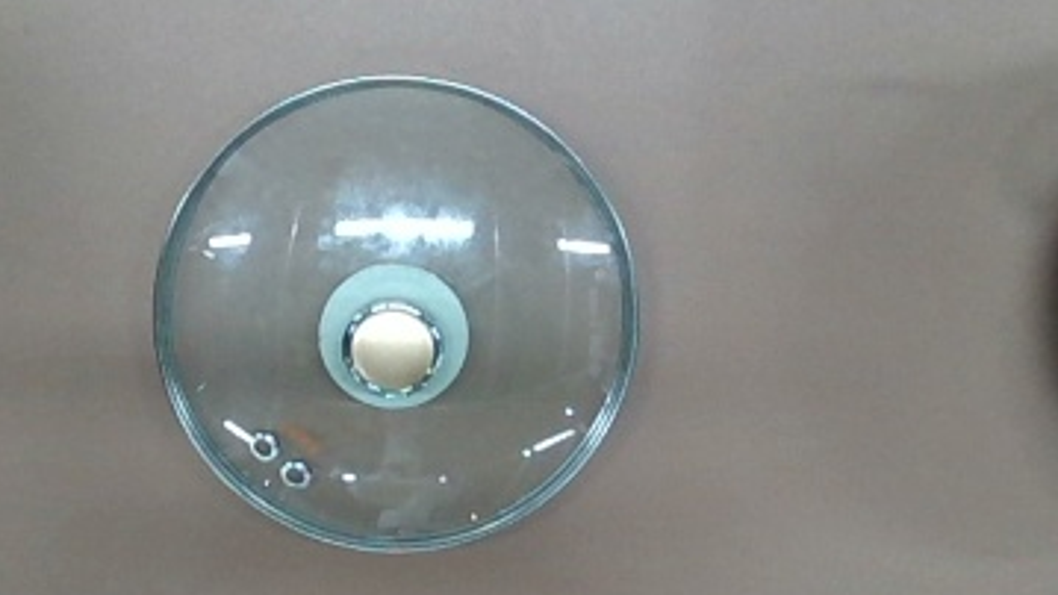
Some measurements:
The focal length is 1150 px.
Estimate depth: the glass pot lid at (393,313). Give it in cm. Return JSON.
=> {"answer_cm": 51.1}
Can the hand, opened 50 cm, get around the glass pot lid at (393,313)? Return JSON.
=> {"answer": true}
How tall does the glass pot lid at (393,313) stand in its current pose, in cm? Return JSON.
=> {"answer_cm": 6.1}
